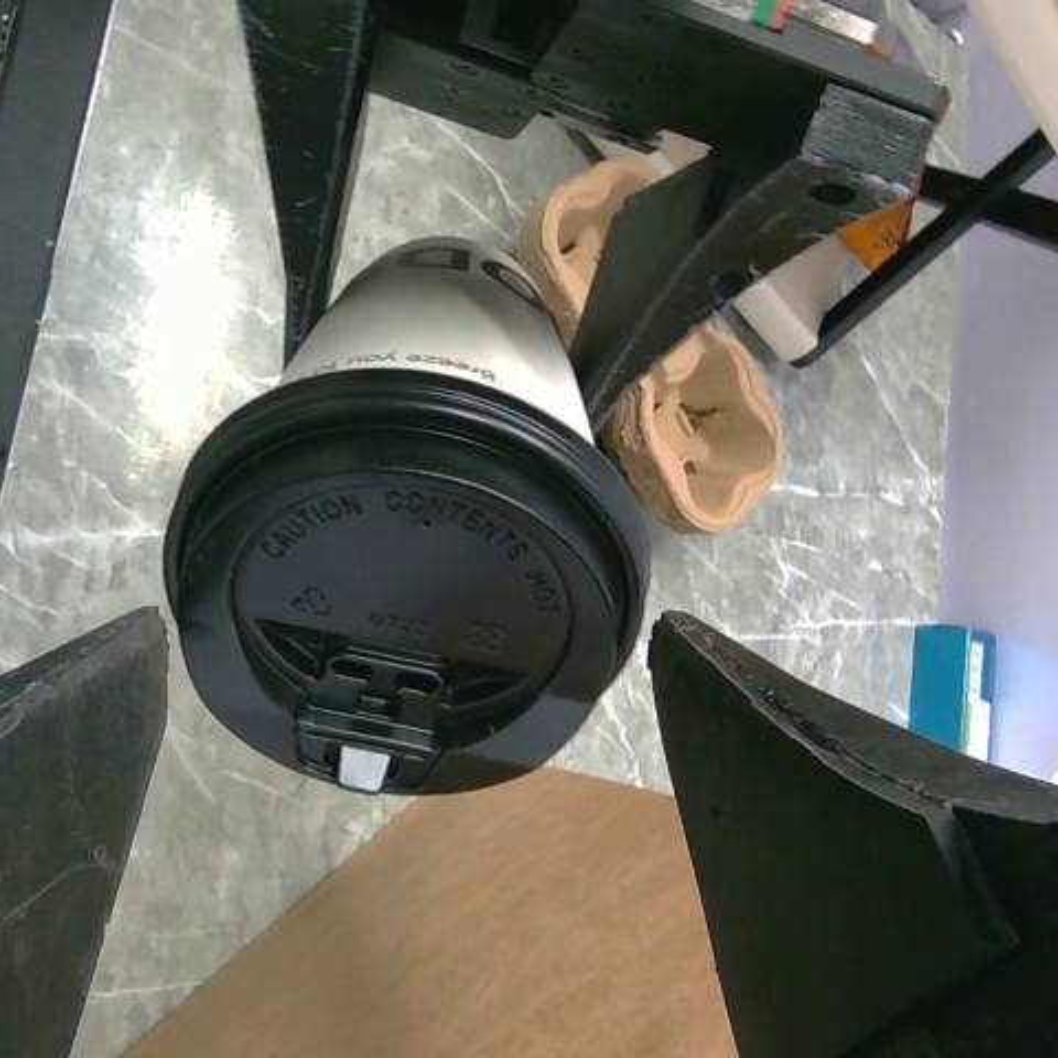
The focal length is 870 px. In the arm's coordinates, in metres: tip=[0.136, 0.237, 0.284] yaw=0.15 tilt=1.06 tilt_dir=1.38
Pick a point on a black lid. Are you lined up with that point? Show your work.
Black lid: pixel (406, 560)
Where the gripper would land if it went straight down: (408, 631)
Offset right in the picture ~ -0.005 m
Offset up in the picture ~ 0.011 m
Picture right, in the arm's axes = (cos(yaw), sin(yaw)) = (cos(0.15), sin(0.15)) = (0.989, 0.149)
Picture up, in the arm's axes = (-sin(yaw), cos(yaw)) = (-0.149, 0.989)
Move = offset right * picture right + offset up * picture up = -0.005 * (0.989, 0.149) + 0.011 * (-0.149, 0.989) = (-0.007, 0.010) m
Goal = tip + move = (0.136, 0.237) + (-0.007, 0.010) = (0.129, 0.247) m
Distance to move = sqrt((-0.007)**2 + 0.010**2) = 0.012 m
Lined up (within 0.02 m)? 0.012 < 0.02, so yes
